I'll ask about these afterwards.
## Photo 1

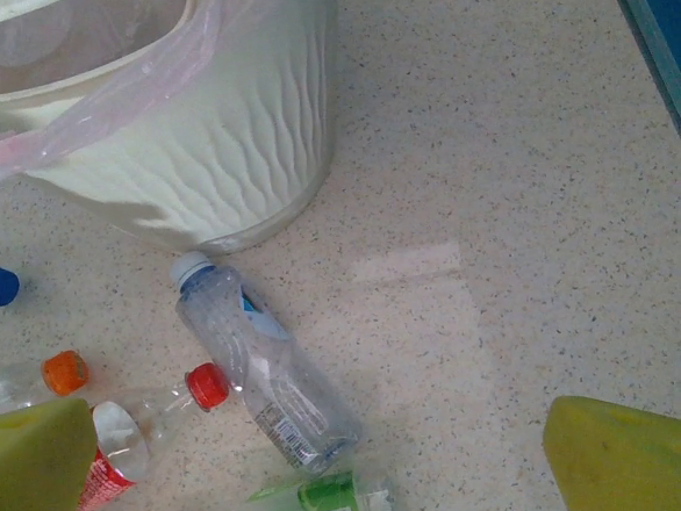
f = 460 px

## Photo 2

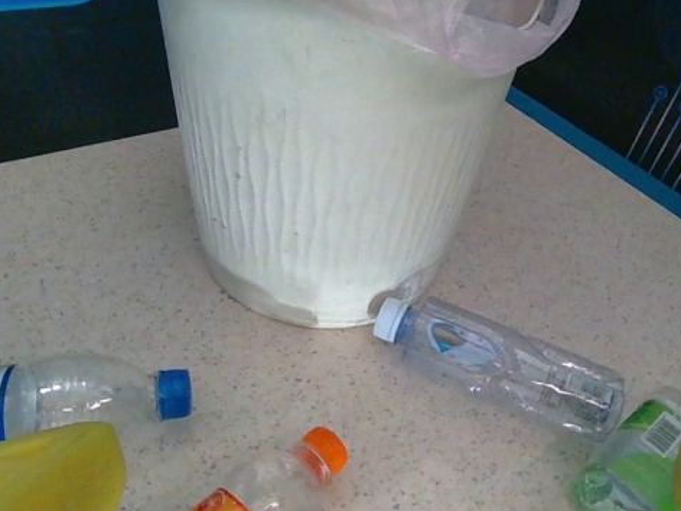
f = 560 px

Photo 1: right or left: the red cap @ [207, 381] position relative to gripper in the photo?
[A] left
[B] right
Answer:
[A] left
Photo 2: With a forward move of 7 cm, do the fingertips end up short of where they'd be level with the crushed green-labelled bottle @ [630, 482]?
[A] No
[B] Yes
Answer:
[B] Yes
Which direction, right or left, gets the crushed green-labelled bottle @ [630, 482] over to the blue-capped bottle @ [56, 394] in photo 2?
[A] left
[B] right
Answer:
[A] left
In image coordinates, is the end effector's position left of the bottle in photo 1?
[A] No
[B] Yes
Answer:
[A] No
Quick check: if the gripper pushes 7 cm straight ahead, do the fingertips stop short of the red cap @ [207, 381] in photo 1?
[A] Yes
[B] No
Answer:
[A] Yes
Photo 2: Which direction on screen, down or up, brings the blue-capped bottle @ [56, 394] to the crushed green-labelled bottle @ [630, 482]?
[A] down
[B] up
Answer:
[A] down
